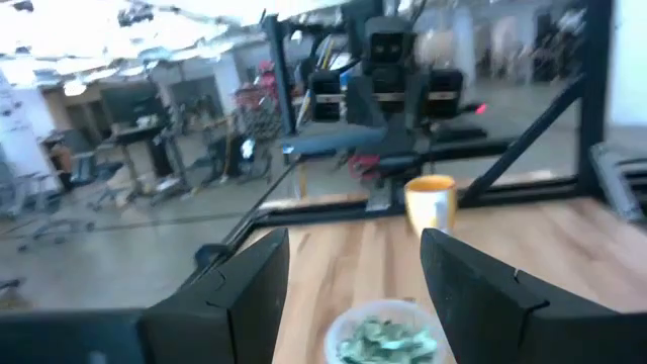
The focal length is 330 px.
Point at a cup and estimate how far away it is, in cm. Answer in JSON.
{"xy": [430, 190], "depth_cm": 61.3}
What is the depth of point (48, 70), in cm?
370.8
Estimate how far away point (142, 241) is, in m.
3.127
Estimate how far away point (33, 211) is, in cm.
379.5
